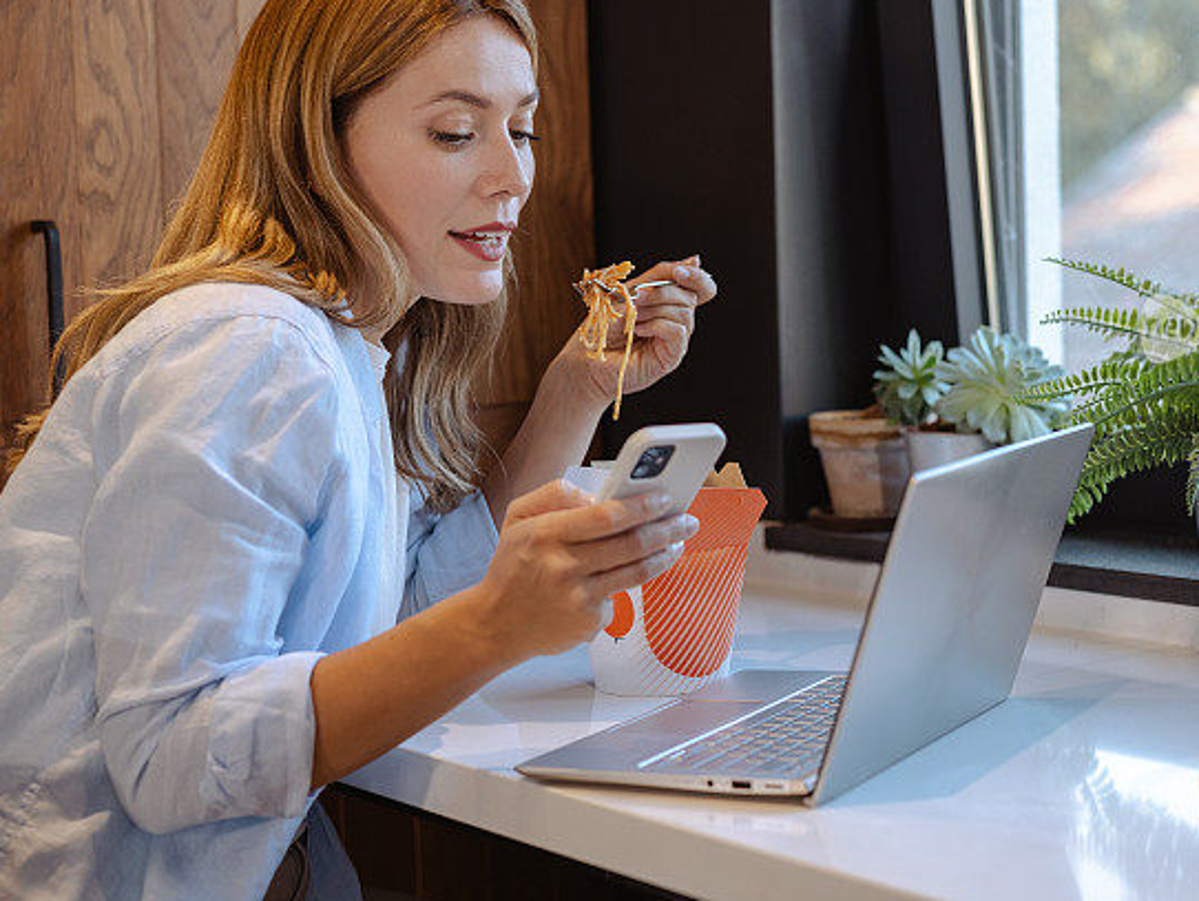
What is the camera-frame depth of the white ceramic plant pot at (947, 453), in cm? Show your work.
Edges: (907, 454), (991, 445)
Real size across the view ≈ 9.1 cm
Apparent size = √((991 - 907)² + (454 - 445)²) = 84 px
Focal length ≈ 1640 px
Depth = focal length · real size / apparent size = 1640 · 9.1 / 84 = 177.7 cm
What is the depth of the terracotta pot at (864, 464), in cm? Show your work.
Edges: (860, 409), (860, 521)
Real size across the view ≈ 12.7 cm
Apparent size = 521 - 409 = 112 px
Depth = focal length · real size / apparent size = 1640 · 12.7 / 112 = 186.0 cm
